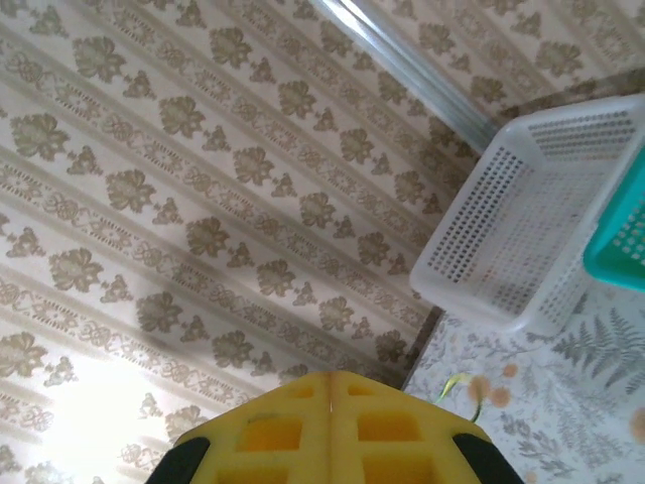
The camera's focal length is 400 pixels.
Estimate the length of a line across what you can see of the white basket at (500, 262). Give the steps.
Real span ≈ 35.2 cm
Opposite edges: (473, 322), (607, 98)
Span in the image = √((607 − 473)² + (322 − 98)²) = 261 px
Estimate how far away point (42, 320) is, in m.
0.57
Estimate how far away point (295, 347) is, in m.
0.70
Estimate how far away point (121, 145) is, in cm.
59.1
